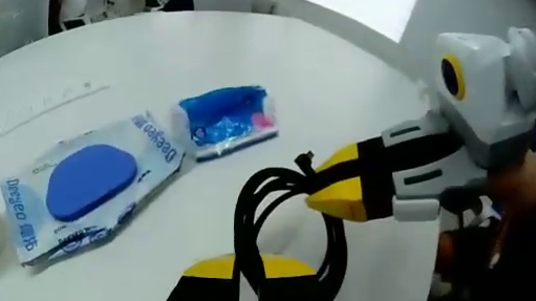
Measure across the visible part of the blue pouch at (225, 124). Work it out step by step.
True size: about 7.6 cm
Opposite edges: (215, 90), (233, 149)
Apparent size = sqrt((233 - 215)^2 + (149 - 90)^2) = 62 px
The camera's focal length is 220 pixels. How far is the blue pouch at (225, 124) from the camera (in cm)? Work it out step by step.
Depth = focal length * true size / apparent size = 220 * 7.6 / 62 = 27.0 cm
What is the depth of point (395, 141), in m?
0.156
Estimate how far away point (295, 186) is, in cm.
17.4
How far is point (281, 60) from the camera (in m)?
0.481
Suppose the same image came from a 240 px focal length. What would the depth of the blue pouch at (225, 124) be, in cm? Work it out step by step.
Depth = focal length * true size / apparent size = 240 * 7.6 / 62 = 29.4 cm
